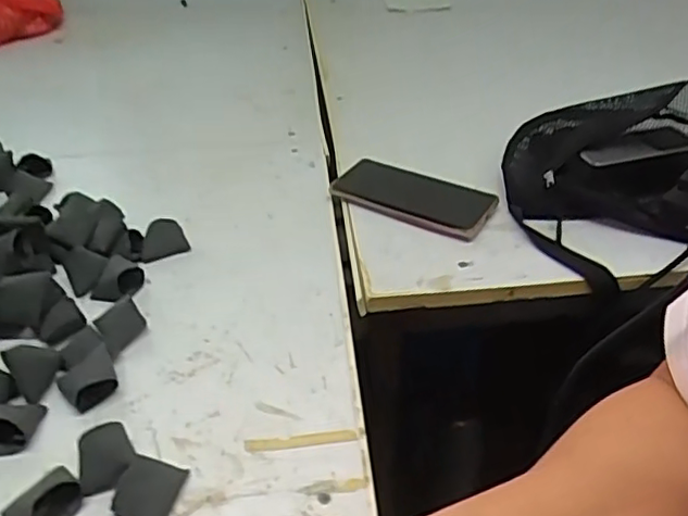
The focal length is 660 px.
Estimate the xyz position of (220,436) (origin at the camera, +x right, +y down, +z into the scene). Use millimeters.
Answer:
(-85, 122, 458)

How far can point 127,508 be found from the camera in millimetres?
412

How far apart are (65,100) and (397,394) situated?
28.44 inches

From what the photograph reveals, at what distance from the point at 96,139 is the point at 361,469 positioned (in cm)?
92.6

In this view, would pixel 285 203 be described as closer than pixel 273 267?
No

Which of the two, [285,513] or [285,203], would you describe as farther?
[285,203]

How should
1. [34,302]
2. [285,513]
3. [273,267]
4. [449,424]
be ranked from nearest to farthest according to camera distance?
1. [285,513]
2. [34,302]
3. [273,267]
4. [449,424]

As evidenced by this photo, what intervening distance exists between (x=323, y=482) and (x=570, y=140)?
17.75 inches

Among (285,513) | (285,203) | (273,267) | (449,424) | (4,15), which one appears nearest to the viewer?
(285,513)

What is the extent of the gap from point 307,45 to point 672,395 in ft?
3.452

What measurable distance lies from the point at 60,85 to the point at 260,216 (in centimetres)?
56.9

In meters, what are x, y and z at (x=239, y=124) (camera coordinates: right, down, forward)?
(-0.140, -0.180, 0.882)

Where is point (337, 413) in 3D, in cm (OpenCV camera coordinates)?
(-0.4, 11.1, 47.2)

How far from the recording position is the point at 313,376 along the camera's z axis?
0.497 m

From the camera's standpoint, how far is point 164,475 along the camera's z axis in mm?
427

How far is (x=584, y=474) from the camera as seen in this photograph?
0.289 metres

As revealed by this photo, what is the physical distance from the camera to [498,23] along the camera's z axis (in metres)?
1.227

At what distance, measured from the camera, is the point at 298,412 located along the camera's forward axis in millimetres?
472

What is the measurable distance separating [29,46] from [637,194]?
0.897 meters

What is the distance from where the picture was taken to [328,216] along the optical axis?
688 millimetres

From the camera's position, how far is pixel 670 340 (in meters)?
0.340

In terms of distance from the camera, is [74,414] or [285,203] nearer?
[74,414]

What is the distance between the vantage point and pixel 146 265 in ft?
1.977
